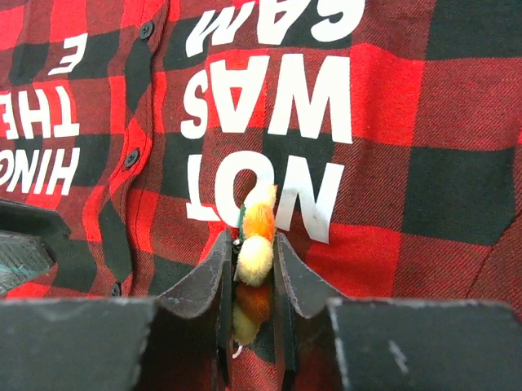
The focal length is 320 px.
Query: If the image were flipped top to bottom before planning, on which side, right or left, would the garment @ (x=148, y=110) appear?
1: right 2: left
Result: 2: left
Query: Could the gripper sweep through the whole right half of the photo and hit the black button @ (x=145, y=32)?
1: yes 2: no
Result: 2: no
